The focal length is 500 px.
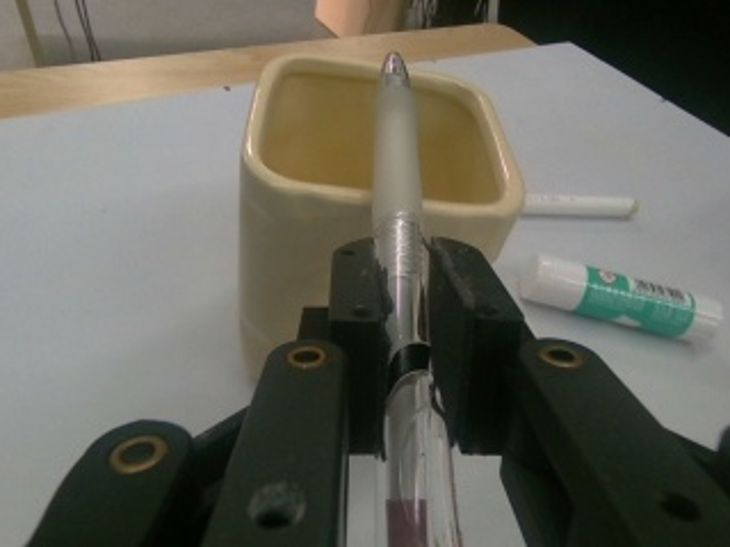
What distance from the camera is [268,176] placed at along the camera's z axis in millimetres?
128

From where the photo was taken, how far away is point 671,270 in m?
0.31

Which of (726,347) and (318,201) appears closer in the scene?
(318,201)

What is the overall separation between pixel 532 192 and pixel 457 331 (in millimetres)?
288

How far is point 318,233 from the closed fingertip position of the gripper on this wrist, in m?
0.03

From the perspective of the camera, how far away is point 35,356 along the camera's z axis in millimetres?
198

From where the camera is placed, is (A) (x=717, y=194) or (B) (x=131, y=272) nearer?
(B) (x=131, y=272)

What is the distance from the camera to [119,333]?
0.21m

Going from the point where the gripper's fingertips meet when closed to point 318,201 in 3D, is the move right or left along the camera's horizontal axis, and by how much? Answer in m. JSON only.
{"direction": "left", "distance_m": 0.019}

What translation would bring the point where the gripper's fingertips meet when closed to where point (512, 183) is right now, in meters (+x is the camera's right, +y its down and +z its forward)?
(0.036, -0.028, 0.034)

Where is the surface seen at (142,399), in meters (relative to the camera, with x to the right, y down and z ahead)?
(-0.089, 0.051, 0.194)

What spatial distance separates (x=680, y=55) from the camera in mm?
888

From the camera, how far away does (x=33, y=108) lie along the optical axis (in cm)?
34.3

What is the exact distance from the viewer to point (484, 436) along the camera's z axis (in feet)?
0.27

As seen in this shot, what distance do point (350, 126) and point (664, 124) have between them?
398mm

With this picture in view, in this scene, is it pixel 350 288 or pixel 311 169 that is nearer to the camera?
pixel 350 288

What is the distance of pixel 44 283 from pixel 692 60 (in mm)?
1035

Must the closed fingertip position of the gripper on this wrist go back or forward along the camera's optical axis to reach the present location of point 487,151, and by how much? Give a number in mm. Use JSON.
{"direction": "forward", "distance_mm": 55}

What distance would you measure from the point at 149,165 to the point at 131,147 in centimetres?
2.2

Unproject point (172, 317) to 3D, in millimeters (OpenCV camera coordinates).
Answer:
(-88, 20, 222)

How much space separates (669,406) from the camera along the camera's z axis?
238 mm

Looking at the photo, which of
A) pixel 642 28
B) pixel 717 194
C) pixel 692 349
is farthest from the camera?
pixel 642 28

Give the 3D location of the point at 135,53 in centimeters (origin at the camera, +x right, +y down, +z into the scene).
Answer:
(-79.8, -76.6, 169.0)

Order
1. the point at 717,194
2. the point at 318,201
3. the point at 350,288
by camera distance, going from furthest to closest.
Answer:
the point at 717,194
the point at 318,201
the point at 350,288

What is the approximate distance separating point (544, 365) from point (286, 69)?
0.467ft

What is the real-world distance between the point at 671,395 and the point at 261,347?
199 millimetres

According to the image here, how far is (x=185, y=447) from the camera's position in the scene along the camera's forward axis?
0.06 m
